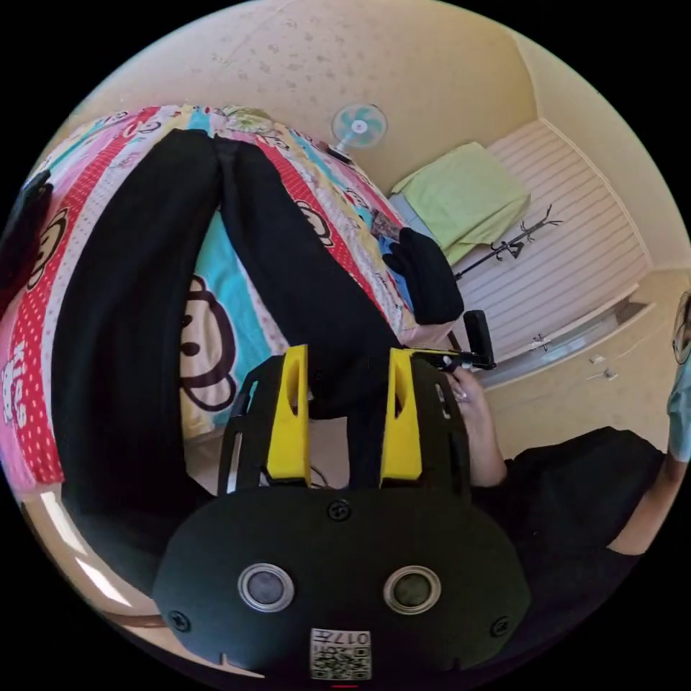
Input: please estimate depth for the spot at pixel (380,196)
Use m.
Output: 1.25 m
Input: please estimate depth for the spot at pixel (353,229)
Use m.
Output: 0.76 m
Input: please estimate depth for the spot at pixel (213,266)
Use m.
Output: 0.32 m
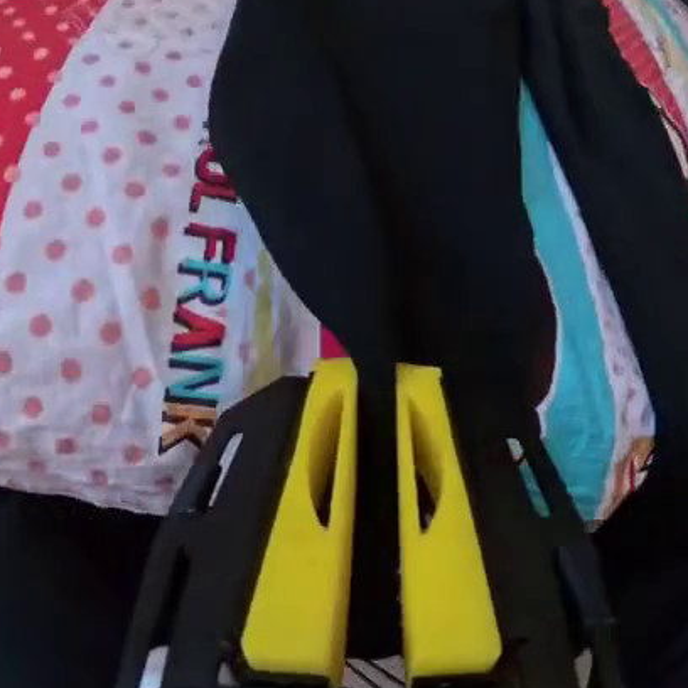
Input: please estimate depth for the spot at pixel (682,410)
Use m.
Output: 0.36 m
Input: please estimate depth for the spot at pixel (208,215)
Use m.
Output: 0.25 m
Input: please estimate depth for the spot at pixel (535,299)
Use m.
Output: 0.32 m
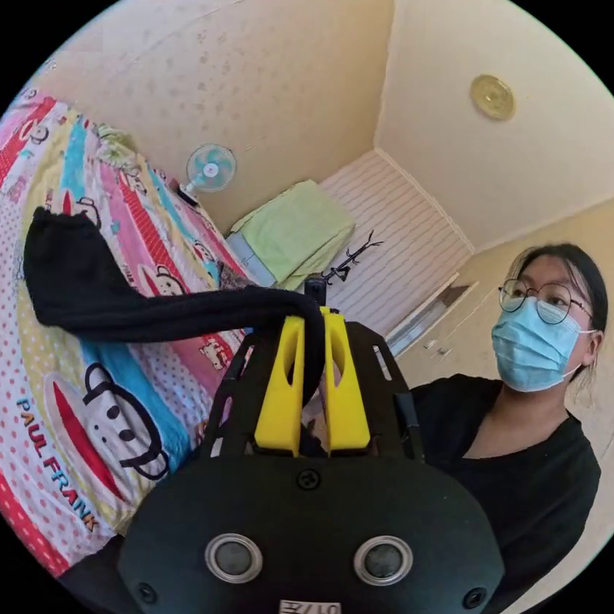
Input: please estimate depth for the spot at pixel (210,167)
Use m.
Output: 1.43 m
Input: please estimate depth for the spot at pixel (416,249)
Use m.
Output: 2.93 m
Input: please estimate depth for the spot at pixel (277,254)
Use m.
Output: 2.73 m
